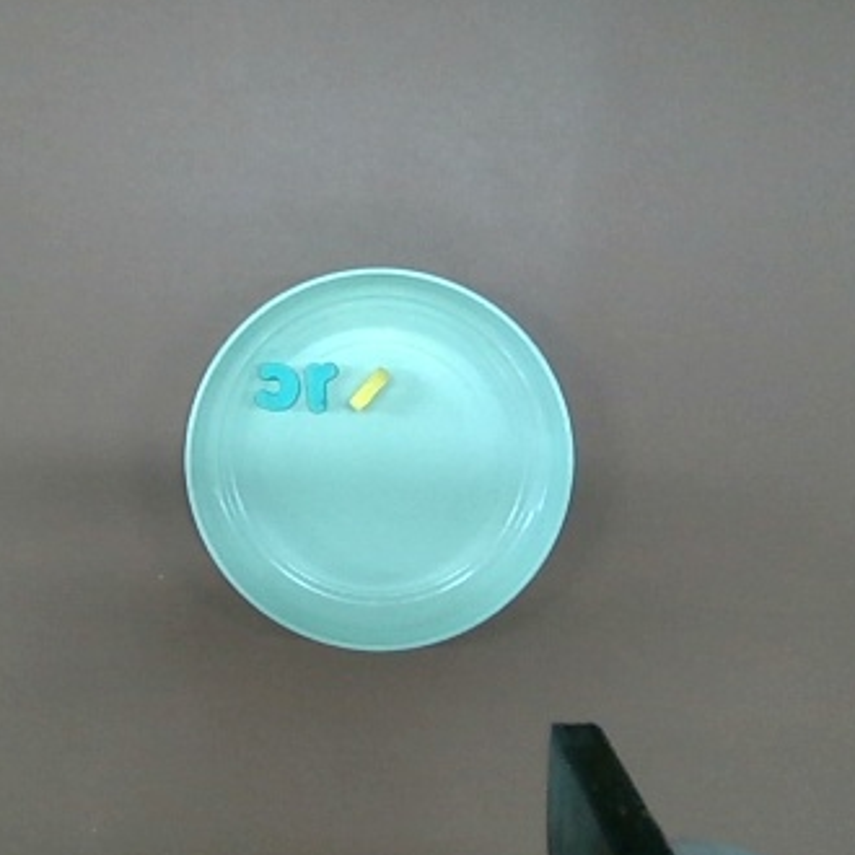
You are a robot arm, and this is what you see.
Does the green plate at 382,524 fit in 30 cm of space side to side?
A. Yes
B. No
A

